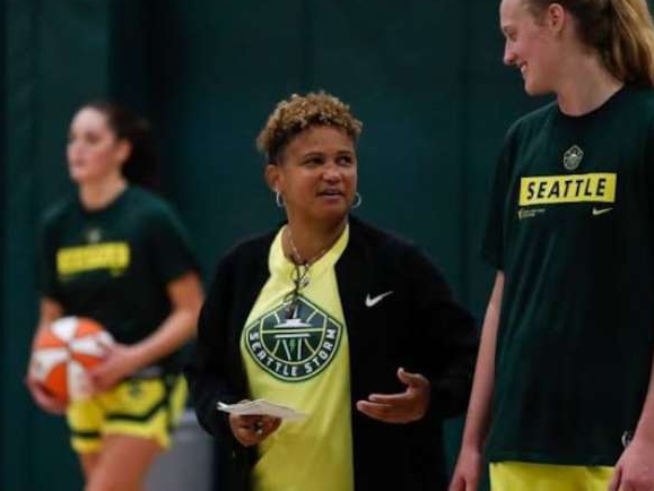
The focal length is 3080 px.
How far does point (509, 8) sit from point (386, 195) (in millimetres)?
7023

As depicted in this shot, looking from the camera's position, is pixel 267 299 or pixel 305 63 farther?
pixel 305 63

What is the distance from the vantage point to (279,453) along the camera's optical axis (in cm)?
751

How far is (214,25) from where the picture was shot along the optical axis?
14624mm

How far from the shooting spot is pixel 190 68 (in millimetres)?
14812

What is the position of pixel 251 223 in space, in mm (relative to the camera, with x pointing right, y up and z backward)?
(-356, 104, -14495)

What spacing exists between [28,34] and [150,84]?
641 mm

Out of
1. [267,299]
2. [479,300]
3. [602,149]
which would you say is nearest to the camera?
[602,149]

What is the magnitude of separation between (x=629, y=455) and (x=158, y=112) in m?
9.13

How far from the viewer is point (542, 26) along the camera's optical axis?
655 cm

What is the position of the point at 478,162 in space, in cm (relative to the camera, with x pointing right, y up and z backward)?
(65, 35, -1318)

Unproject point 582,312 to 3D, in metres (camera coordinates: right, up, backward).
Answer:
(0.53, -0.14, -6.34)

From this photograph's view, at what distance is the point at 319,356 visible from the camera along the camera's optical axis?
24.4ft

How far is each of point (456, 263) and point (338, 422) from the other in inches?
227

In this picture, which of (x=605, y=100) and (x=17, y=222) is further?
(x=17, y=222)

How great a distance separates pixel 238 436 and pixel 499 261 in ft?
2.75

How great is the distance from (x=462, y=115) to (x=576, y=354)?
6914 millimetres

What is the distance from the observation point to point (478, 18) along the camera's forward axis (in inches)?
517

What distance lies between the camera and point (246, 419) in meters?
7.36

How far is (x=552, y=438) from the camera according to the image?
6.39 meters

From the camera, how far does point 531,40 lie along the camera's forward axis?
6585 millimetres

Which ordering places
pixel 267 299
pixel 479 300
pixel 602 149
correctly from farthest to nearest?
1. pixel 479 300
2. pixel 267 299
3. pixel 602 149

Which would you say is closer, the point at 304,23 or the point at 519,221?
the point at 519,221
